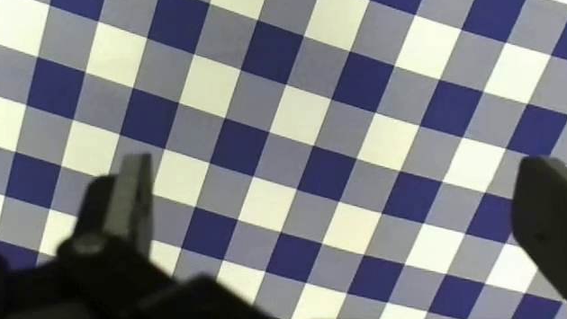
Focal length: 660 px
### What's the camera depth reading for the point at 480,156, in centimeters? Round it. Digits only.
60

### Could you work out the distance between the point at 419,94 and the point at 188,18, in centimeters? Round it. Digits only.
20

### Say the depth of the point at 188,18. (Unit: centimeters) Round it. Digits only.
51

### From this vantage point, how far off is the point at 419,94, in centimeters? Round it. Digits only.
57

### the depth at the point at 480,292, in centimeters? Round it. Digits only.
66

